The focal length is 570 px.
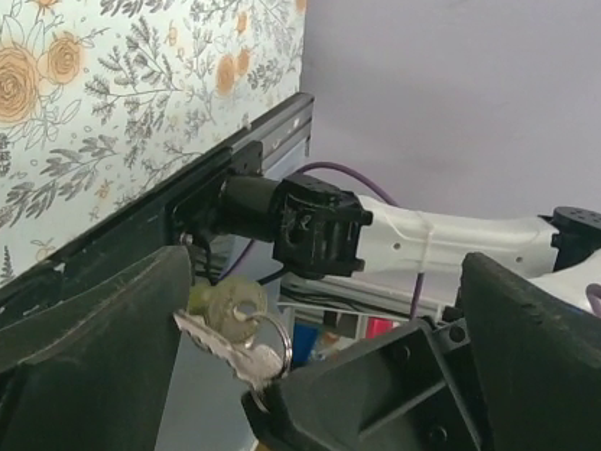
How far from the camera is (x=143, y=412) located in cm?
12.0

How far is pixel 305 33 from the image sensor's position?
754 millimetres

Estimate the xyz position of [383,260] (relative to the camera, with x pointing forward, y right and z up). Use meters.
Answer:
(0.522, 0.077, -0.032)

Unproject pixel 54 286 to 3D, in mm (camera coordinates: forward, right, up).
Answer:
(365, -154, -38)

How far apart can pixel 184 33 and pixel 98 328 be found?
38.8 centimetres

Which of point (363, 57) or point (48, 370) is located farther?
point (363, 57)

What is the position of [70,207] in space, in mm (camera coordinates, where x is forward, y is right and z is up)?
(361, -144, 12)

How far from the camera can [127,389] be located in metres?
0.11

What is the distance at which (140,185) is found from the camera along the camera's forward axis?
434mm

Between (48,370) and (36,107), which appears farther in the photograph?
(36,107)

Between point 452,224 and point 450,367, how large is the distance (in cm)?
33.2

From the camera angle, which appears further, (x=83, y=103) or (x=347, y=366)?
(x=83, y=103)

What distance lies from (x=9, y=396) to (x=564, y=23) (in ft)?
2.40

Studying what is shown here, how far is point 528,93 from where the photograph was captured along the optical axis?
0.70 m

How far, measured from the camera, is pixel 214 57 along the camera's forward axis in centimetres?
50.0

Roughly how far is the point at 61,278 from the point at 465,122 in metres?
0.56

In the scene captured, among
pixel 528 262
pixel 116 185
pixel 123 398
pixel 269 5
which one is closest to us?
pixel 123 398

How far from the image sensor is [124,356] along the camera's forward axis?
10.8cm

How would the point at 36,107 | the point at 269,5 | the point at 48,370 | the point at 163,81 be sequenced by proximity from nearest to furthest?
the point at 48,370 < the point at 36,107 < the point at 163,81 < the point at 269,5

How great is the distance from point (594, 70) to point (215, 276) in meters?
0.51

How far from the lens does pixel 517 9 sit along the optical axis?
0.66 metres

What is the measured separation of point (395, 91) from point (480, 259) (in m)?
0.66

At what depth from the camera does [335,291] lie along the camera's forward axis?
35.59 inches
